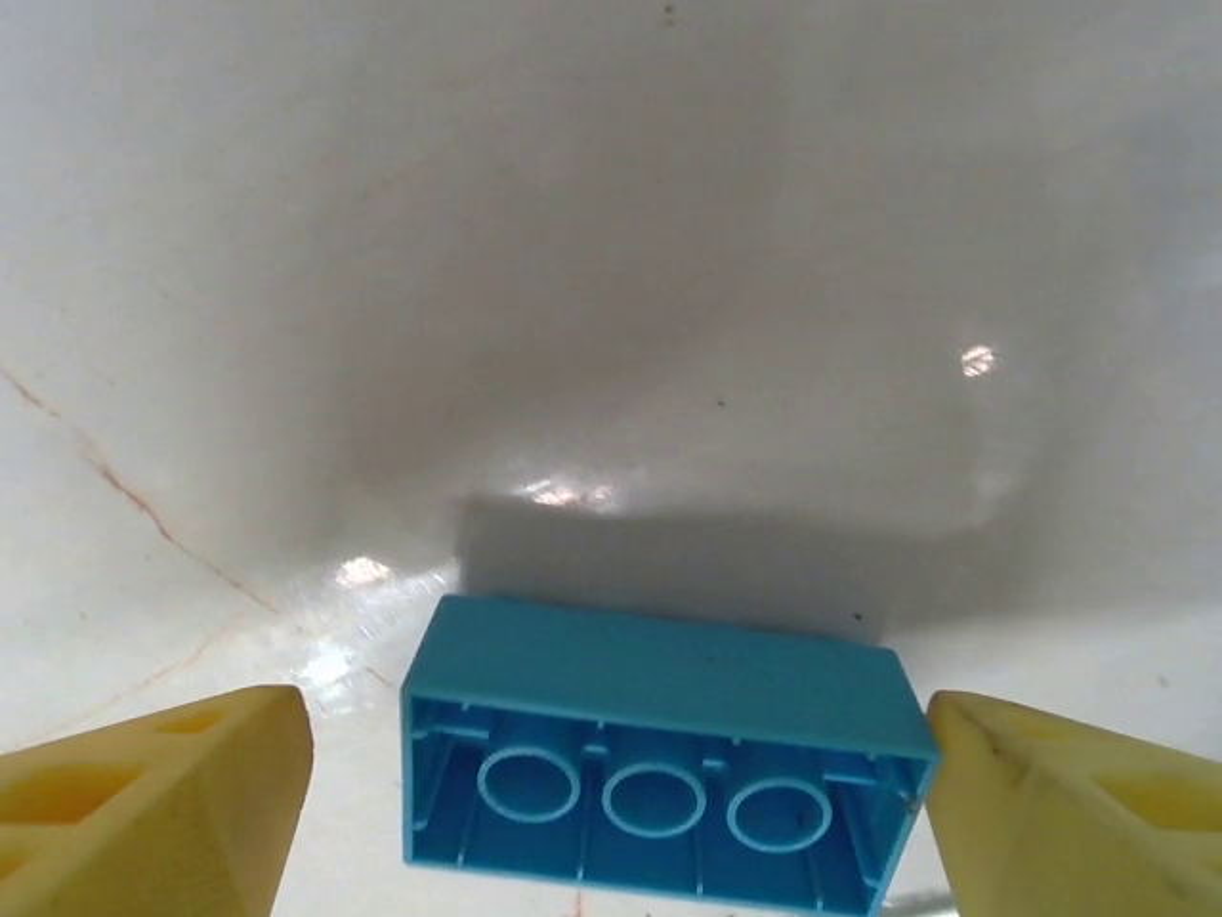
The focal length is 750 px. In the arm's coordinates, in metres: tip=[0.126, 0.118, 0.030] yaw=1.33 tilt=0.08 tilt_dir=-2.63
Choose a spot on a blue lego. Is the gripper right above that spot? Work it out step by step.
Blue lego: at (711, 763)
Where the gripper would land: (618, 726)
Error right in the image ~ 0.012 m
Error up in the image ~ -0.004 m
Image right, in the arm's axes = (cos(yaw), sin(yaw)) = (cos(1.33), sin(1.33)) = (0.238, 0.971)
Image up, in the arm's axes = (-sin(yaw), cos(yaw)) = (-0.971, 0.238)
Move = error right * image right + error up * image up = 0.012 * (0.238, 0.971) + (-0.004) * (-0.971, 0.238) = (0.007, 0.011) m
Target = tip + move = (0.126, 0.118) + (0.007, 0.011) = (0.133, 0.129) m
Length of the move = sqrt(0.007**2 + 0.011**2) = 0.013 m
Lined up (within 0.02 m)? 0.013 < 0.02, so yes
